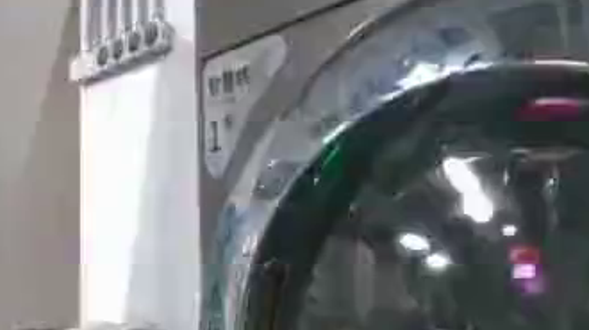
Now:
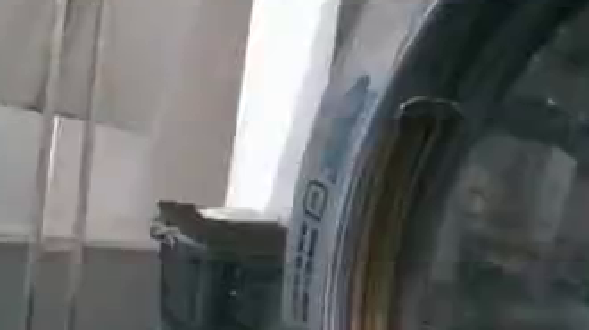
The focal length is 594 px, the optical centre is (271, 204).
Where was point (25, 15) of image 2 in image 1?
out of view
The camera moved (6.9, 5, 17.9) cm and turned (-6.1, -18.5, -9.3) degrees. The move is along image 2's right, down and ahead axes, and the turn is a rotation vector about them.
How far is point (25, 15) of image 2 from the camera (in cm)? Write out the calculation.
Match in image 1: out of view, so can't triangulate
Depth by eye ≈ 91.3 cm
